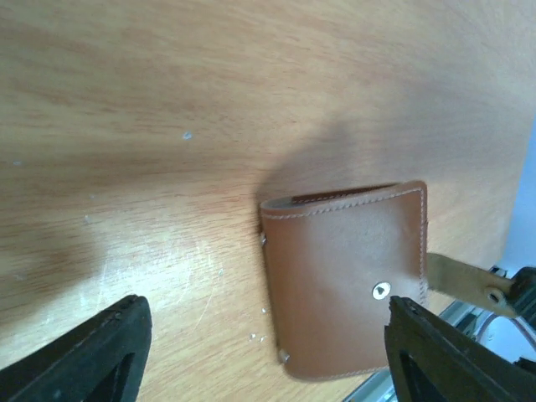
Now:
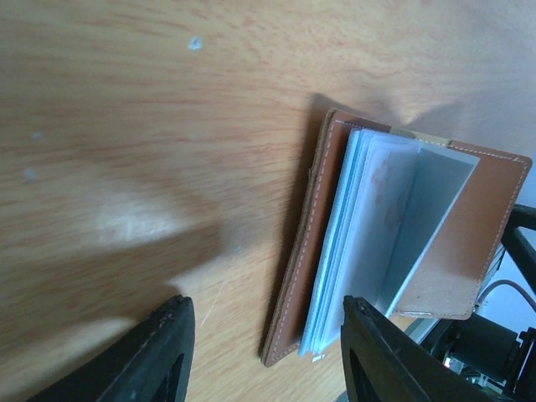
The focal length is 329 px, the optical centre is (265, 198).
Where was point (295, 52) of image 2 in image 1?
[258, 132]
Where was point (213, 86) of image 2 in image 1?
[199, 160]
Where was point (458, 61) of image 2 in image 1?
[407, 120]
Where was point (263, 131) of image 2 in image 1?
[236, 186]
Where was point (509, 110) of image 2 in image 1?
[475, 153]
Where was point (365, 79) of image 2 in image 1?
[318, 143]
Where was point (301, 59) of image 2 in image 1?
[263, 136]
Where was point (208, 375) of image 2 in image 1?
[201, 372]
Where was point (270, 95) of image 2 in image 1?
[240, 162]
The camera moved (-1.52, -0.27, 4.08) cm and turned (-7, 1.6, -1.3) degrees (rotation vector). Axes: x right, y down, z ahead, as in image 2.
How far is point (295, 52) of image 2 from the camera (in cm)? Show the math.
In image 1: (258, 132)
Lens distortion: small
Corrected for the turn = (258, 132) rotated by (7, -1.6, 1.3) degrees = (250, 89)
Shift in x = 250 - 295 = -45 px
Pixels from centre = 250 - 265 = -15 px
Depth = (focal length * move right - pixels from centre * move ahead) / shift = (329 * (-1.52) - (-15) * 4.08) / (-45) = (-500.08 - (-61.2)) / (-45) = -438.88 / (-45) = 9.8 cm
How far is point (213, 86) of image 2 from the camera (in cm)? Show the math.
In image 1: (199, 160)
Lens distortion: small
Corrected for the turn = (199, 160) rotated by (7, -1.6, 1.3) degrees = (189, 116)
Shift in y = 116 - 86 = 30 px
Pixels from centre = 116 - 198 = -82 px
Depth = (focal length * move down - pixels from centre * move ahead) / shift = (329 * (-0.27) - (-82) * 4.08) / 30 = (-88.83 - (-334.56)) / 30 = 245.73 / 30 = 8.2 cm
